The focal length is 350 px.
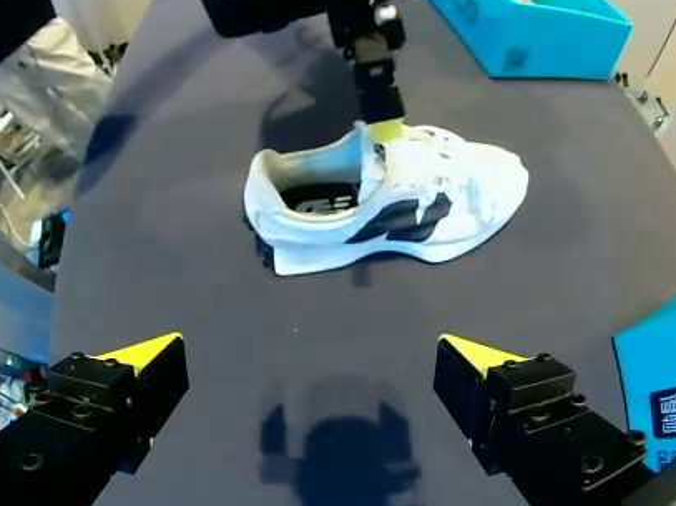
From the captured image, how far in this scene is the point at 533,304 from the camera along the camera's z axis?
32.3cm

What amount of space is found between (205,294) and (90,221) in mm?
206

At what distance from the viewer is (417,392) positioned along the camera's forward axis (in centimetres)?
29.6

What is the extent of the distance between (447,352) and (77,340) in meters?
0.393

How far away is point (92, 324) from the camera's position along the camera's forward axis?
31.9 cm

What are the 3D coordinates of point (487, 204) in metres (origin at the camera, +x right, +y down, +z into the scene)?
(0.143, -0.043, 0.309)

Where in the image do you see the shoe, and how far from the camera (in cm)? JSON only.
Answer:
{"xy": [397, 206], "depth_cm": 28.3}

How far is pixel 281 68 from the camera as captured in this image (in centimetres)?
47.3

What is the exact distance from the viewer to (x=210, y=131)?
0.424m

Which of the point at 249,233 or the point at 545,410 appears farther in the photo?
the point at 249,233

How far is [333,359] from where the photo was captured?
0.311 m

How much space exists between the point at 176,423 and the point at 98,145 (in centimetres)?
42.0

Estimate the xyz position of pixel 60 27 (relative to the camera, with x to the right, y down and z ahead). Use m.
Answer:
(-0.976, -0.772, 0.741)

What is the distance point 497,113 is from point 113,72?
2150 mm

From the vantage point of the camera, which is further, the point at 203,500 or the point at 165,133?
the point at 165,133

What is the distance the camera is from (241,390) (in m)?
0.299

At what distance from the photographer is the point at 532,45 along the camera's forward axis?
15.75 inches

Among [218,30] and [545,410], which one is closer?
[545,410]
